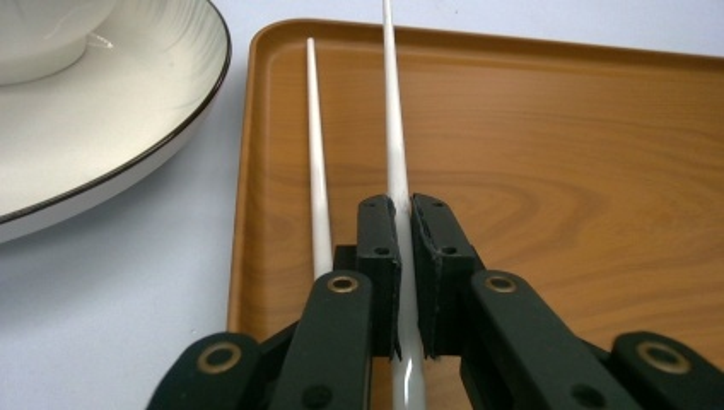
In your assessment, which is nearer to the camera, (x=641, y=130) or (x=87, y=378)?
(x=87, y=378)

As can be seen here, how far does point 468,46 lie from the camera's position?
0.230 m

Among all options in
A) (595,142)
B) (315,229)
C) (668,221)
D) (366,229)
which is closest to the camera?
(366,229)

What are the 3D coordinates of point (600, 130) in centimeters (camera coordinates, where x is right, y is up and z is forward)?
(13.1, 4.1, 20.2)

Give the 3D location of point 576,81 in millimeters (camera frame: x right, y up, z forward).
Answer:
(137, 79, 235)

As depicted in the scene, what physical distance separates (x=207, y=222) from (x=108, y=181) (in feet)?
0.120

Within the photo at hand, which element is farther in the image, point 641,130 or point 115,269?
point 641,130

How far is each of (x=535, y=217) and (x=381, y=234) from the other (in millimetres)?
97

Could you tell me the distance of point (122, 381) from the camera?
0.315 ft

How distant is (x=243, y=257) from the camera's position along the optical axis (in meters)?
0.110

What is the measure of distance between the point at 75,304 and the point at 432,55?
8.25 inches

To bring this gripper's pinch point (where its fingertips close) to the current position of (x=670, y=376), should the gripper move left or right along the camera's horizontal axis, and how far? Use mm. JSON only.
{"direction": "right", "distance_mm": 33}

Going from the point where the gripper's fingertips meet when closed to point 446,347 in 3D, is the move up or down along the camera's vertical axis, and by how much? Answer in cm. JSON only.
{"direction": "down", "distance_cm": 2.3}

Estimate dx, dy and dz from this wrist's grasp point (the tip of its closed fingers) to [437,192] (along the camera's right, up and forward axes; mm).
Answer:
(22, 13, 40)

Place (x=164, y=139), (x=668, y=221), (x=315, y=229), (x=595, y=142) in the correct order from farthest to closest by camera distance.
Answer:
(x=595, y=142), (x=668, y=221), (x=315, y=229), (x=164, y=139)

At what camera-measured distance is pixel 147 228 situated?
4.93 inches

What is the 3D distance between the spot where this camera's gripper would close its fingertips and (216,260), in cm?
5.9

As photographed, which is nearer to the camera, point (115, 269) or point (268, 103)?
point (115, 269)

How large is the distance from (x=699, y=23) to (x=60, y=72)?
1.667ft

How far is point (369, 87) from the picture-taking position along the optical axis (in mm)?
192

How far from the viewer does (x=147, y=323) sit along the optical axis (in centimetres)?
10.6

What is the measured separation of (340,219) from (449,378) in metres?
0.064

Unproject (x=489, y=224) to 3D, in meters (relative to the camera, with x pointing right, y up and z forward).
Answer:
(0.050, -0.008, 0.147)

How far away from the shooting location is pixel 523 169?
0.561ft

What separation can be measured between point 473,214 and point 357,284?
92 mm

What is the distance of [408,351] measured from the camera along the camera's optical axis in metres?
0.081

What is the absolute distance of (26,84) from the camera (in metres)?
0.146
